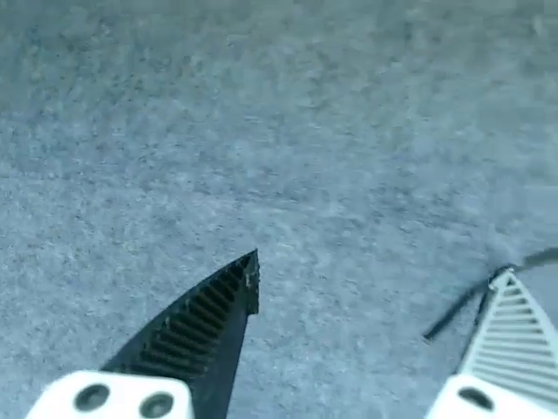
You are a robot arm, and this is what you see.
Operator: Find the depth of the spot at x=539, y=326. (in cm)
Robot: 9.0 centimetres.
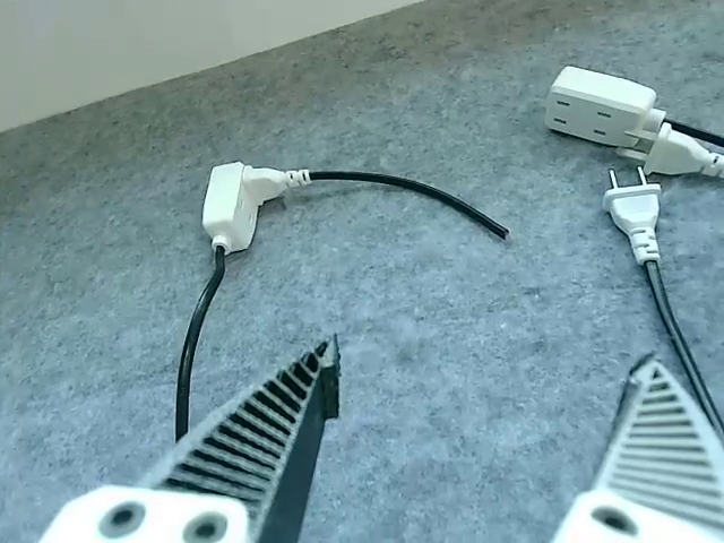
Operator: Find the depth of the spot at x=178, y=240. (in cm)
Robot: 31.5 centimetres.
